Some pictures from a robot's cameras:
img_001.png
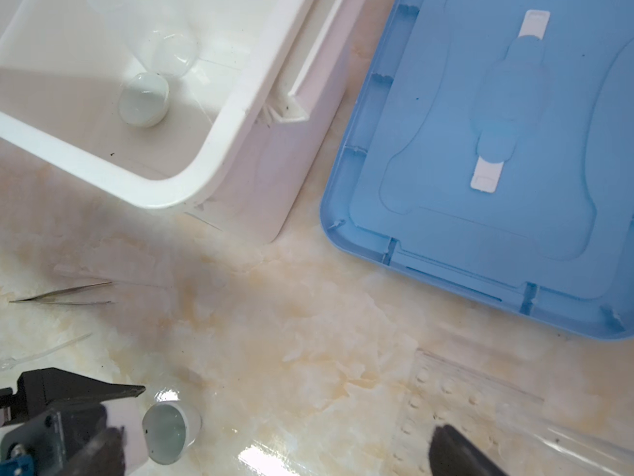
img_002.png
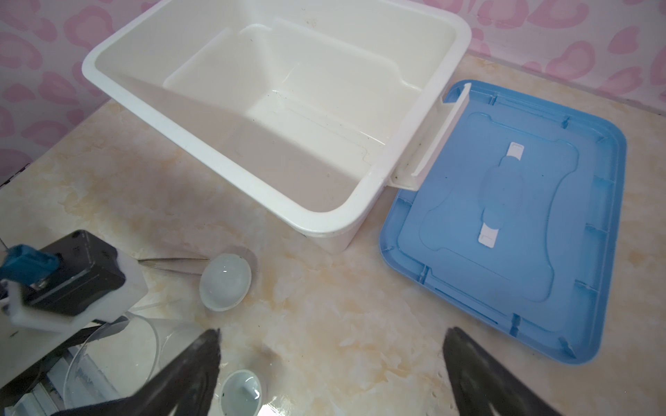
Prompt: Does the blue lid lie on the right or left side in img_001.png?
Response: Right.

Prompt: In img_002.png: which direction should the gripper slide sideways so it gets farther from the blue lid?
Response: Left.

